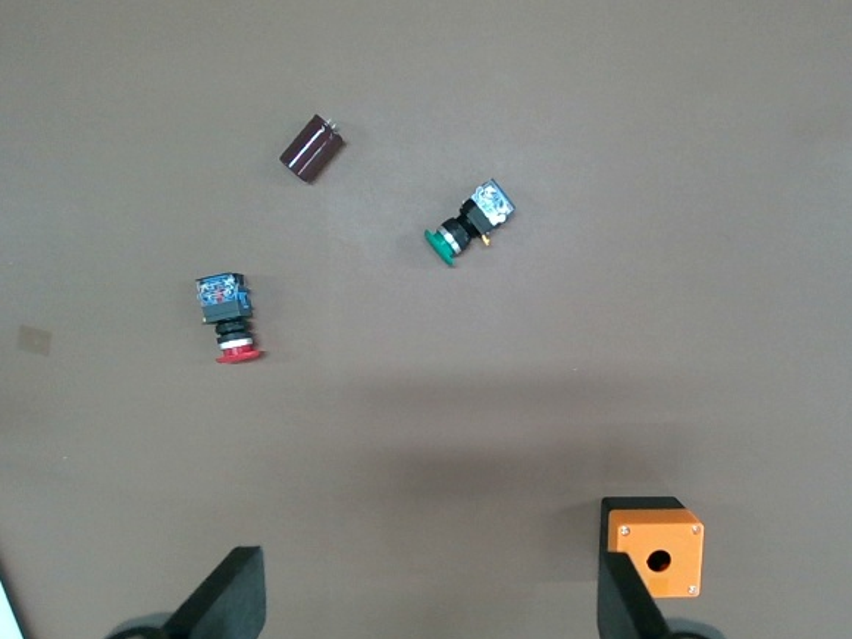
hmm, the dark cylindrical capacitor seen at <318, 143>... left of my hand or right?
The dark cylindrical capacitor seen at <318, 143> is positioned to the gripper's left.
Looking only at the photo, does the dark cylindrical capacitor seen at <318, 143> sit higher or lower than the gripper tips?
In the photo, the dark cylindrical capacitor seen at <318, 143> appears higher than the gripper tips.
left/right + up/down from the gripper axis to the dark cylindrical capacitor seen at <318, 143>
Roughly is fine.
The alignment correction needed for the dark cylindrical capacitor seen at <318, 143> in the gripper's own frame is 12cm to the left and 20cm up.
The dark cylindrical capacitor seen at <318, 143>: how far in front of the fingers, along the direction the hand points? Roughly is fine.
Moving straight along its axis, the tool tip reaches the level of the dark cylindrical capacitor seen at <318, 143> after 35cm.
